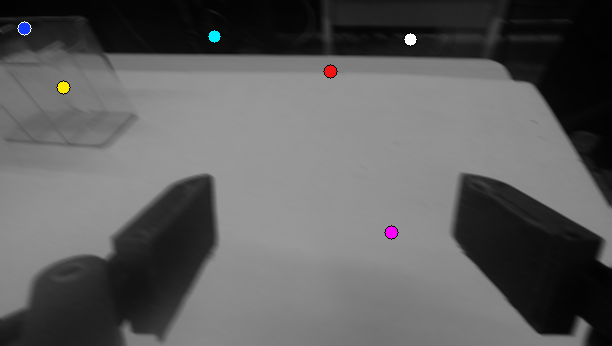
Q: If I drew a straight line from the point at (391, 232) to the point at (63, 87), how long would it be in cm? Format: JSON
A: {"value_cm": 29.2}
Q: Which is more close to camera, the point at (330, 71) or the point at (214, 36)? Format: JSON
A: {"value": "point at (330, 71)"}
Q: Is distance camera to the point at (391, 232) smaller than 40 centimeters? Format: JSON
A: {"value": true}
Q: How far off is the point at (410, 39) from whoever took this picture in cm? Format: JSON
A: {"value_cm": 188.5}
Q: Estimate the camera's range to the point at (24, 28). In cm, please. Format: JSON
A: {"value_cm": 28.4}
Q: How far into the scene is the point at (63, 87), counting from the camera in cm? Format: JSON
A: {"value_cm": 26.4}
